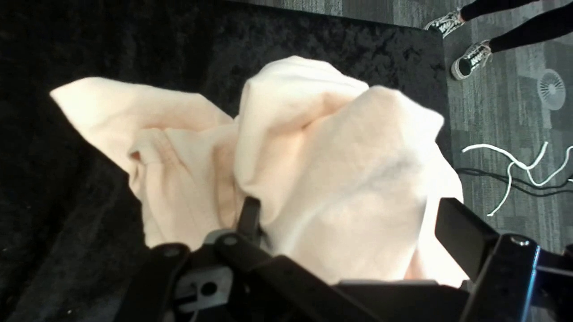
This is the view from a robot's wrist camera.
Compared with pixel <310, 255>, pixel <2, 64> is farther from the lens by 2.3 cm.
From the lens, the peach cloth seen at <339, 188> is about 14.4 cm away.
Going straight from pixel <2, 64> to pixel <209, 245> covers 15.7 cm.
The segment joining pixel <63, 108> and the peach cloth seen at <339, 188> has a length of 14.4 cm.
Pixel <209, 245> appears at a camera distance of 11.7 cm.
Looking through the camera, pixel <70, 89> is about 16.7 cm away.
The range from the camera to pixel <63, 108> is 16.7 cm.
